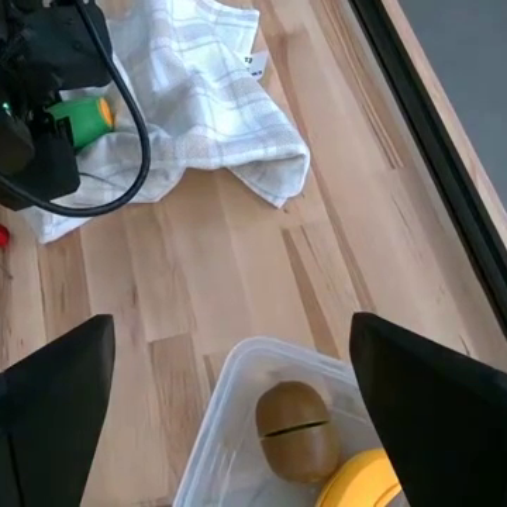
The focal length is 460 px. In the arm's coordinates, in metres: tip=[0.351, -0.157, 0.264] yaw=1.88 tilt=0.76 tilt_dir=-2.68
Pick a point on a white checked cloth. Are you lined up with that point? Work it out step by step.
White checked cloth: pixel (255, 64)
Where the gripper would land if it went straight down: (254, 405)
Error right in the image ≈ 0.015 m
Error up in the image ≈ 0.330 m
Image right, in the arm's axes = (cos(yaw), sin(yaw)) = (cos(1.88), sin(1.88)) = (-0.304, 0.953)
Image up, in the arm's axes = (-sin(yaw), cos(yaw)) = (-0.953, -0.304)
Move = error right × image right + error up × image up = 0.015 × (-0.304, 0.953) + 0.330 × (-0.953, -0.304) = (-0.319, -0.086) m
Target = tip + move = (0.351, -0.157) + (-0.319, -0.086) = (0.032, -0.243) m
Distance to move = √((-0.319)² + (-0.086)²) = 0.330 m
Lined up (within 0.02 m)? 0.330 ≥ 0.02, so no
